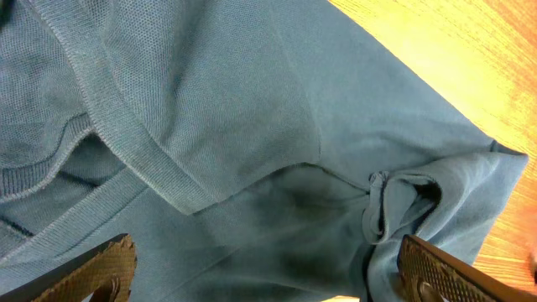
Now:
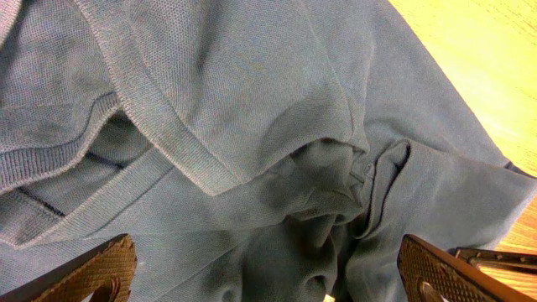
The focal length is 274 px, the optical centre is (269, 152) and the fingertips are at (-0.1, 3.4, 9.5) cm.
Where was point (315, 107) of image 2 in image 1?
[288, 130]
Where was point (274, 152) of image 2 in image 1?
[250, 172]
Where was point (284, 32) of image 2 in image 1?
[258, 57]
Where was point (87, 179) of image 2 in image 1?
[59, 198]
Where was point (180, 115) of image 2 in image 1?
[154, 137]
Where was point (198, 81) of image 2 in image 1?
[172, 104]
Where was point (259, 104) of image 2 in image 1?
[234, 125]
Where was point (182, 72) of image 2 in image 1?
[155, 96]
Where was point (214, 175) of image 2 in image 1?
[188, 194]
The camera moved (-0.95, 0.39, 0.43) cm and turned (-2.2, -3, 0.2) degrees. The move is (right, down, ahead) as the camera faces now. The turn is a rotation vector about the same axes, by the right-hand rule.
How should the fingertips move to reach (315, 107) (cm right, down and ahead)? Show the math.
In image 1: (288, 130)
Lens distortion: small, but the point shifts too little to triangulate reliably
Depth ≈ 18.6 cm
Right of the camera = (x − centre x) × depth ÷ focal length = (315 − 269) × 18.6 ÷ 274 = 3.1 cm
Down from the camera = (y − centre y) × depth ÷ focal length = (107 − 152) × 18.6 ÷ 274 = -3.1 cm
From the fingertips = (right, down, depth) − fingertips = (3.1, -3.1, 18.6) − (-0.1, 3.4, 9.5) = (3.2, -6.5, 9.1) cm
If I closed now, would that point be between the fingertips? no
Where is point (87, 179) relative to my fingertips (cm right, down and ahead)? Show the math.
In image 1: (59, 198)
Lens distortion: small, but the point shifts too little to triangulate reliably
Depth ≈ 15.1 cm
Right of the camera ≈ -10.2 cm
Down from the camera ≈ 1.5 cm
From the fingertips = (right, down, depth) − fingertips = (-10.2, 1.5, 15.1) − (-0.1, 3.4, 9.5) = (-10.1, -1.9, 5.6) cm
If I closed now, would that point be between the fingertips? no
